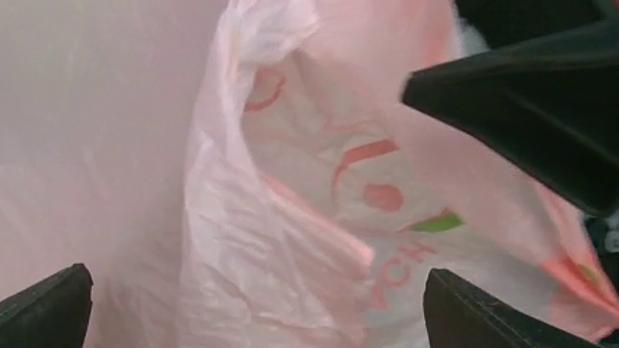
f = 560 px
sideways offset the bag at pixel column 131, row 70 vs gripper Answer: 9.0 centimeters left
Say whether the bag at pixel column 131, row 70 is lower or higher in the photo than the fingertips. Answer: higher
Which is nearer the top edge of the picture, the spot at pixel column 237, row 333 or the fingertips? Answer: the fingertips
